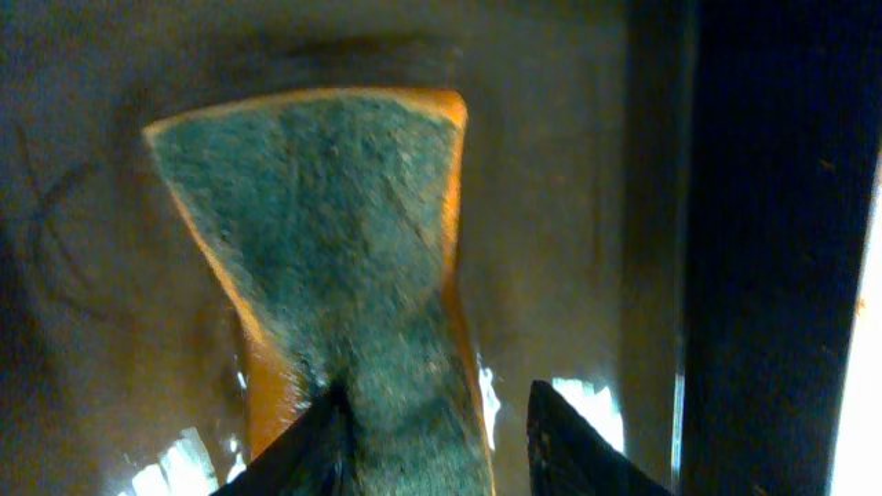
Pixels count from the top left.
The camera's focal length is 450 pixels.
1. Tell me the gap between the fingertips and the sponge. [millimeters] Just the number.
55
